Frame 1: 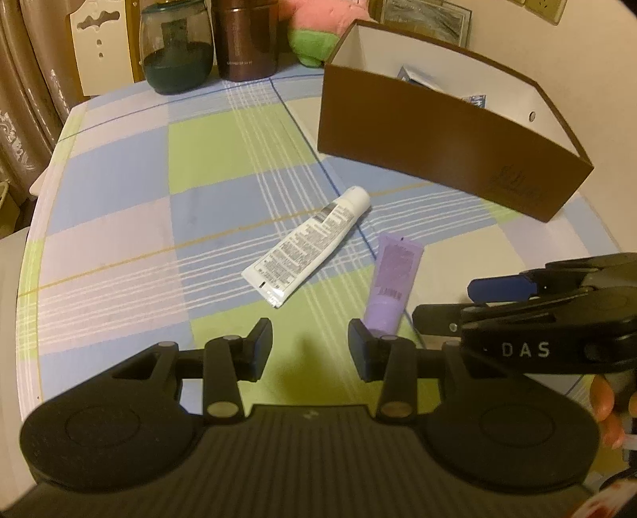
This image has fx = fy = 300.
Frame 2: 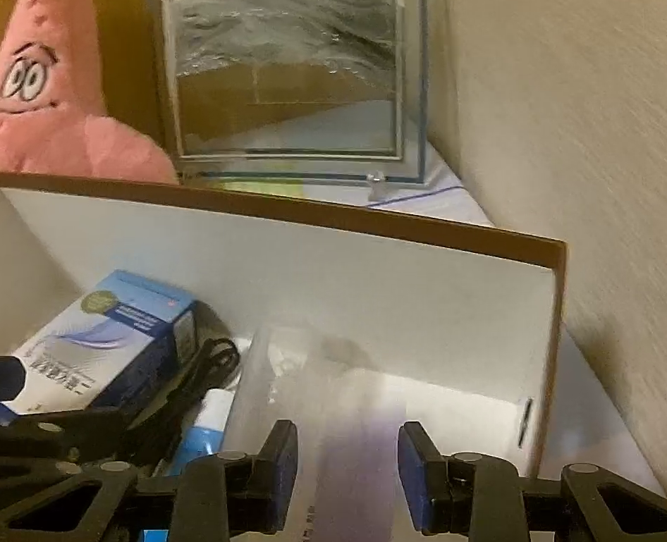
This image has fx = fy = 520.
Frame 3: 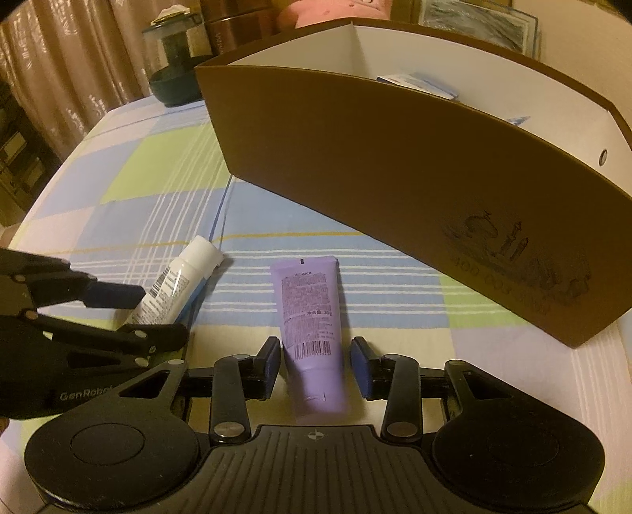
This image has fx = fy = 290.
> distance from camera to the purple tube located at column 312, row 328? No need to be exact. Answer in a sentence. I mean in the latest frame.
Along the camera's viewing axis, the purple tube located at column 312, row 328 is 14 centimetres out.
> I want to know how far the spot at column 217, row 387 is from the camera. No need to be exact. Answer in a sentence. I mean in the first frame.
The distance from the camera to the spot at column 217, row 387 comes out to 7 centimetres.
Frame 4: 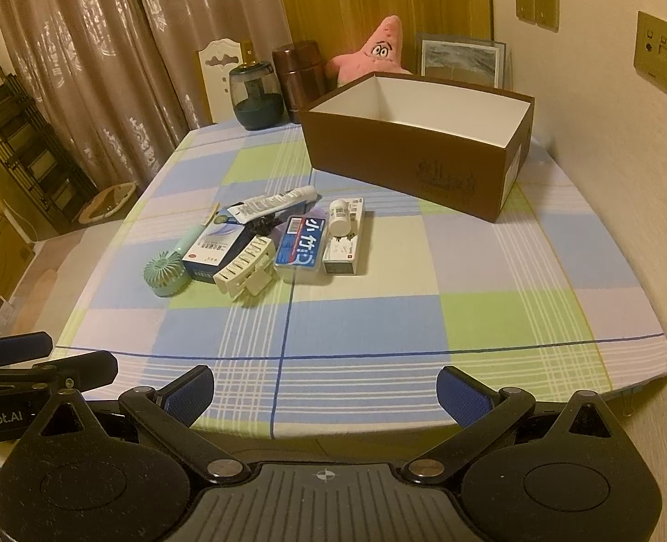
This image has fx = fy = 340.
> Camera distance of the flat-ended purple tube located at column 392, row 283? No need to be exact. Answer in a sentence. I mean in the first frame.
The distance between the lens and the flat-ended purple tube located at column 392, row 283 is 23 centimetres.
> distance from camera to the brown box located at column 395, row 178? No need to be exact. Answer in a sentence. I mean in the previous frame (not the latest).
The image puts the brown box located at column 395, row 178 at a depth of 15 centimetres.
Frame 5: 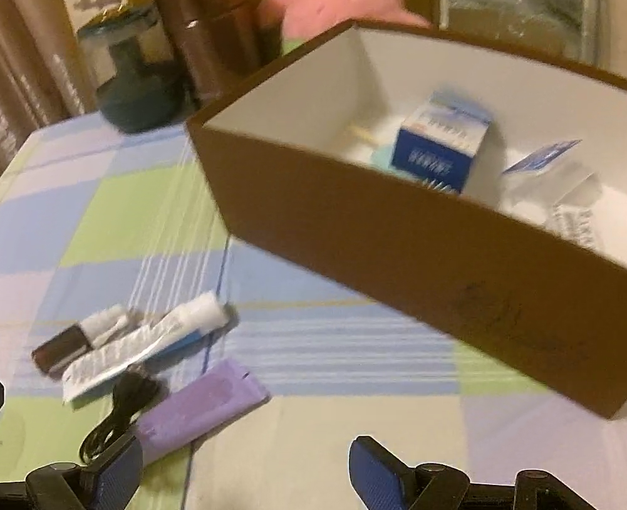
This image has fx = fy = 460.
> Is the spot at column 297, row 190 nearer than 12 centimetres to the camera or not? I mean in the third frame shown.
No
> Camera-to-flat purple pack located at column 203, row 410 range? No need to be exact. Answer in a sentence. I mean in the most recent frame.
From the lens, the flat purple pack located at column 203, row 410 is about 27 centimetres away.
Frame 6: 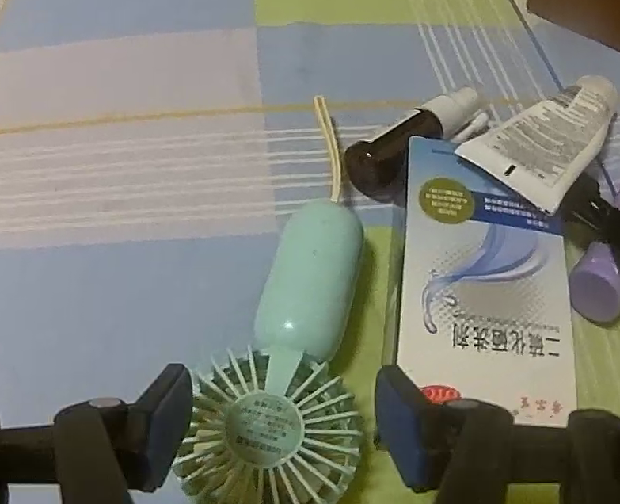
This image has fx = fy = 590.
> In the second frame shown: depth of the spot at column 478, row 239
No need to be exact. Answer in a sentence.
The distance from the camera to the spot at column 478, row 239 comes out to 19 centimetres.
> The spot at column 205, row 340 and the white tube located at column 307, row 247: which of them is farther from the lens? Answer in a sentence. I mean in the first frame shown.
Given the spot at column 205, row 340 and the white tube located at column 307, row 247, the farther one from the lens is the white tube located at column 307, row 247.
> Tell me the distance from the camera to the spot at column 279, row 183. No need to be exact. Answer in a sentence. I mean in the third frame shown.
The spot at column 279, row 183 is at a depth of 23 centimetres.
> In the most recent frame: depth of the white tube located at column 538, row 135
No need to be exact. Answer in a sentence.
Judging by eye, the white tube located at column 538, row 135 is 24 centimetres from the camera.
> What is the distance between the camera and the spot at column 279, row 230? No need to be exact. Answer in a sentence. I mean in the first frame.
The depth of the spot at column 279, row 230 is 28 centimetres.
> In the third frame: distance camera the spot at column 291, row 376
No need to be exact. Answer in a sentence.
The distance from the camera to the spot at column 291, row 376 is 13 centimetres.
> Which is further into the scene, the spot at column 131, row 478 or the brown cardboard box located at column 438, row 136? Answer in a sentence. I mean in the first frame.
When the spot at column 131, row 478 and the brown cardboard box located at column 438, row 136 are compared by camera distance, the farther is the brown cardboard box located at column 438, row 136.
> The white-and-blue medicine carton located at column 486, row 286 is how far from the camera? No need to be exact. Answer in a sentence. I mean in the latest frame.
The depth of the white-and-blue medicine carton located at column 486, row 286 is 20 centimetres.
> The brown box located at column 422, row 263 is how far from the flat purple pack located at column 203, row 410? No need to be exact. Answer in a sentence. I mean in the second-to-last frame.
The estimated distance from the brown box located at column 422, row 263 to the flat purple pack located at column 203, row 410 is 16 centimetres.
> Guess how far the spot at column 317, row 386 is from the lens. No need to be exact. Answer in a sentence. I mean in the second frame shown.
The spot at column 317, row 386 lies at roughly 28 centimetres from the camera.
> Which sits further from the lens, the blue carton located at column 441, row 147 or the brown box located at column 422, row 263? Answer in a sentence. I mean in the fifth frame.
Of the pair the brown box located at column 422, row 263 and the blue carton located at column 441, row 147, the one farther out is the blue carton.
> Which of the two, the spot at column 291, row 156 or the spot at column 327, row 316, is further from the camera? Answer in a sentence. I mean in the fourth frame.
Comparing the spot at column 327, row 316 and the spot at column 291, row 156, the more distant object is the spot at column 291, row 156.
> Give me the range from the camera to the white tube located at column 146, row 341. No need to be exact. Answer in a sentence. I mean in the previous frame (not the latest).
Relative to the camera, the white tube located at column 146, row 341 sits at a depth of 31 centimetres.
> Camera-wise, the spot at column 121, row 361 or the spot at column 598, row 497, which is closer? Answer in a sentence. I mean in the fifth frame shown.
Out of the spot at column 121, row 361 and the spot at column 598, row 497, closest to the camera is the spot at column 598, row 497.
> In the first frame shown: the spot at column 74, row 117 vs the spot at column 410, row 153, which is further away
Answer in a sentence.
Between the spot at column 74, row 117 and the spot at column 410, row 153, the one lying at greater depth is the spot at column 74, row 117.
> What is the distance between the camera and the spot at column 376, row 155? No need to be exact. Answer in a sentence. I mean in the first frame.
The camera sees the spot at column 376, row 155 at a depth of 32 centimetres.
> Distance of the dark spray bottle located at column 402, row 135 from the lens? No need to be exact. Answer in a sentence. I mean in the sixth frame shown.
Seen from the camera, the dark spray bottle located at column 402, row 135 lies at a depth of 26 centimetres.
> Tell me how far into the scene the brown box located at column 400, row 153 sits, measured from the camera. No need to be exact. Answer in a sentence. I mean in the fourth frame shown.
The brown box located at column 400, row 153 is at a depth of 46 centimetres.
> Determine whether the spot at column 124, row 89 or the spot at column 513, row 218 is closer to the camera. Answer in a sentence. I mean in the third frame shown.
Of the two, the spot at column 124, row 89 and the spot at column 513, row 218, the one nearest the camera is the spot at column 513, row 218.
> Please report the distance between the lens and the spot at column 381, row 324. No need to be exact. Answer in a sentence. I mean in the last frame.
The distance from the camera to the spot at column 381, row 324 is 23 centimetres.
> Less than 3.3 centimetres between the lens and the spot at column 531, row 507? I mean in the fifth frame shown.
No
